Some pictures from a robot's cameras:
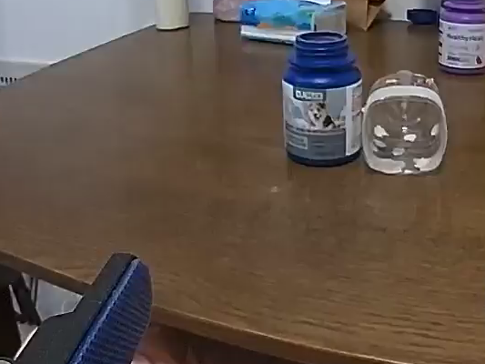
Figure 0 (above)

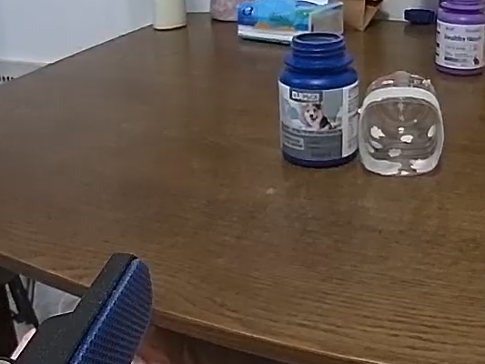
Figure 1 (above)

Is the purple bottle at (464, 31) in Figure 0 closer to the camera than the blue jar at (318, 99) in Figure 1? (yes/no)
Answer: no
